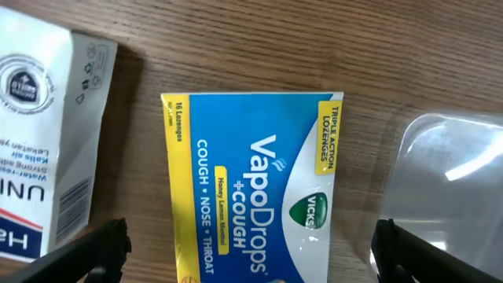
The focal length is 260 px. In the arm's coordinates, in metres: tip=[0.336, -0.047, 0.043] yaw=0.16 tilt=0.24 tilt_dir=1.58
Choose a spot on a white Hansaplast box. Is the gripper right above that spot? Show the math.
White Hansaplast box: at (56, 61)
Spot straight below the gripper: (248, 201)
Offset right in the image ≈ -0.073 m
Offset up in the image ≈ 0.061 m
Image right, in the arm's axes = (cos(yaw), sin(yaw)) = (cos(0.16), sin(0.16)) = (0.987, 0.159)
Image up, in the arm's axes = (-sin(yaw), cos(yaw)) = (-0.159, 0.987)
Move = offset right · image right + offset up · image up = -0.073 · (0.987, 0.159) + 0.061 · (-0.159, 0.987) = (-0.082, 0.049) m
New position = tip + move = (0.336, -0.047) + (-0.082, 0.049) = (0.254, 0.002) m
Length of the move = √((-0.082)² + 0.049²) = 0.096 m
Lined up (within 0.02 m)? 0.096 ≥ 0.02, so no
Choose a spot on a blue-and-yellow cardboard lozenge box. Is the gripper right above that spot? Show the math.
Blue-and-yellow cardboard lozenge box: at (252, 141)
Spot straight below the gripper: (248, 201)
Offset right in the image ≈ 0.001 m
Offset up in the image ≈ 0.029 m
Image right, in the arm's axes = (cos(yaw), sin(yaw)) = (cos(0.16), sin(0.16)) = (0.987, 0.159)
Image up, in the arm's axes = (-sin(yaw), cos(yaw)) = (-0.159, 0.987)
Move = offset right · image right + offset up · image up = 0.001 · (0.987, 0.159) + 0.029 · (-0.159, 0.987) = (-0.004, 0.029) m
New position = tip + move = (0.336, -0.047) + (-0.004, 0.029) = (0.332, -0.018) m
Length of the move = √((-0.004)² + 0.029²) = 0.029 m
Lined up (within 0.02 m)? 0.029 ≥ 0.02, so no
